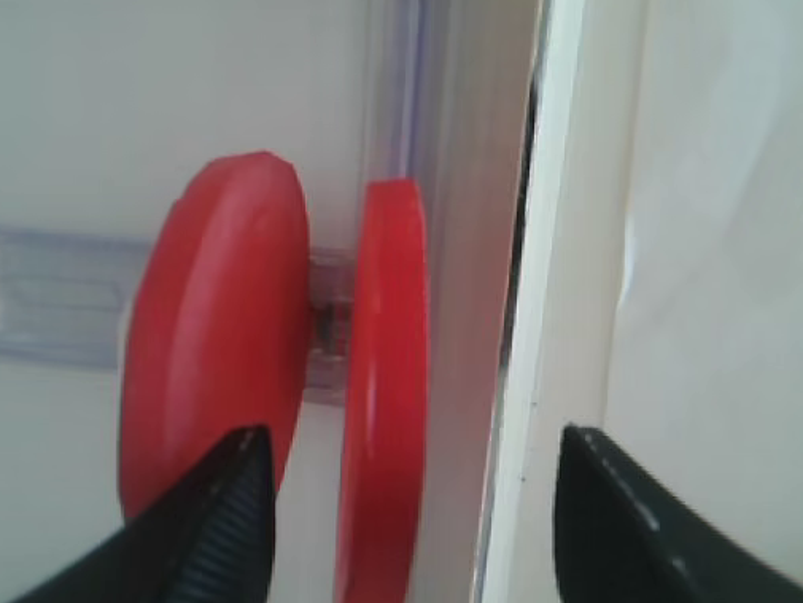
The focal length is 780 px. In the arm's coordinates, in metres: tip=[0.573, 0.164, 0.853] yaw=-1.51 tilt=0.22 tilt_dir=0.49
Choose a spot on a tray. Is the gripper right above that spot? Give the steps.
Tray: at (453, 330)
Going straight down, the gripper lands at: (414, 458)
Gap right in the picture ≈ 0.004 m
Gap up in the picture ≈ 0.004 m
Picture right, in the arm's axes = (cos(yaw), sin(yaw)) = (cos(-1.51), sin(-1.51)) = (0.061, -0.998)
Picture up, in the arm's axes = (-sin(yaw), cos(yaw)) = (0.998, 0.061)
Move = gap right × picture right + gap up × picture up = 0.004 × (0.061, -0.998) + 0.004 × (0.998, 0.061) = (0.004, -0.004) m
New position = tip + move = (0.573, 0.164) + (0.004, -0.004) = (0.577, 0.160) m
Length of the move = √(0.004² + (-0.004)²) = 0.006 m
Lined up (within 0.02 m)? 0.006 < 0.02, so yes
